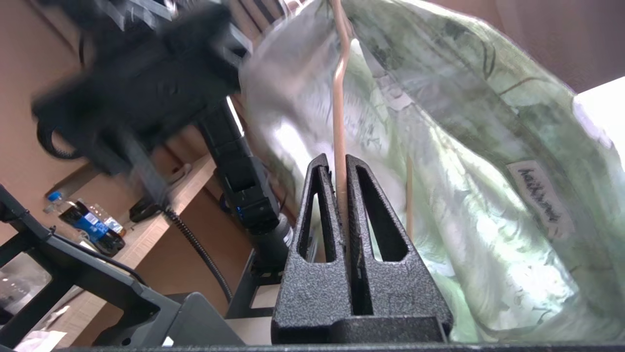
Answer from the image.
the spot at (x=31, y=75) camera depth = 110.5 cm.
3D distance between the spot at (x=196, y=92) and the spot at (x=182, y=267) = 135.4 cm.
depth reading for the spot at (x=200, y=222) = 148.9 cm.
closer to camera (the spot at (x=165, y=112) vs the spot at (x=134, y=219)) = The spot at (x=165, y=112).
nearest to cam (the spot at (x=196, y=92)|the spot at (x=192, y=185)) = The spot at (x=196, y=92).
